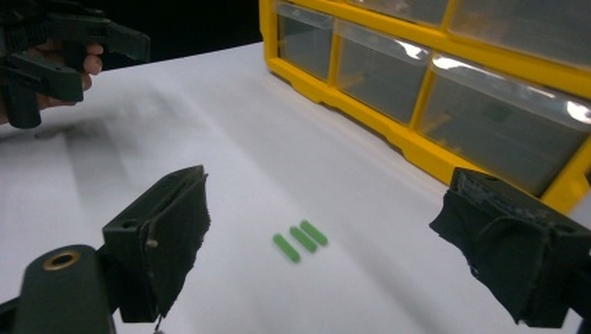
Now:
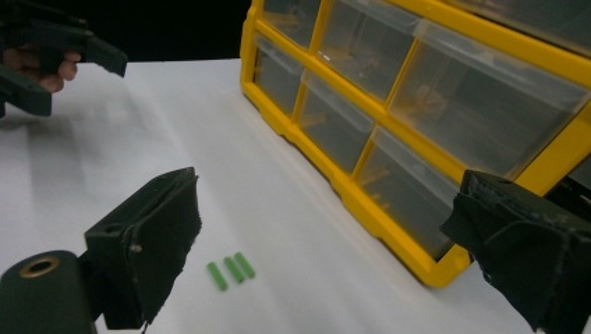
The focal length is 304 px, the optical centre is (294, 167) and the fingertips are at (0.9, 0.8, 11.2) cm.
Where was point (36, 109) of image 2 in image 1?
[68, 94]
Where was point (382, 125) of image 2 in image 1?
[442, 52]
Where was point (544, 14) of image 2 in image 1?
out of view
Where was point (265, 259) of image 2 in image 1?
[333, 224]
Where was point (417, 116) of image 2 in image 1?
[486, 27]
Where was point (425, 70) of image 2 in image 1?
out of view
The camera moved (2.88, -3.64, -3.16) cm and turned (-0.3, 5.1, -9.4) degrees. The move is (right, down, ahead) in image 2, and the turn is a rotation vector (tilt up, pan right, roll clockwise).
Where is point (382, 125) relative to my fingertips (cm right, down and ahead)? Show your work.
Same point in image 1: (442, 52)
Lens distortion: small
Corrected for the turn = (442, 52) rotated by (0.3, -5.1, 9.4) degrees = (426, 77)
Shift in y = 77 - 125 = -48 px
Pixels from centre = 77 - 167 = -90 px
Depth = (focal length * move down - pixels from centre * move ahead) / shift = (304 * (-3.64) - (-90) * (-3.16)) / (-48) = (-1106.56 - 284.4) / (-48) = -1390.96 / (-48) = 29.0 cm
Right of the camera = (x - centre x) * depth / focal length = (382 - 294) * 29.0 / 304 = 8.4 cm
Down from the camera = (y - centre y) * depth / focal length = (125 - 167) * 29.0 / 304 = -4.0 cm
Offset = (right, down, depth) - fingertips = (8.4, -4.0, 29.0) - (0.9, 0.8, 11.2) = (7.5, -4.8, 17.8) cm
Between the fingers? no
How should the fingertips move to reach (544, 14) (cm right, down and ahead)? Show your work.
Same point in image 1: out of view, so can't triangulate
Depth ~ 18.3 cm
Right of the camera ~ 15.2 cm
Down from the camera ~ -9.3 cm
Offset = (right, down, depth) - fingertips = (15.2, -9.3, 18.3) - (0.9, 0.8, 11.2) = (14.3, -10.1, 7.1) cm
Between the fingers? no
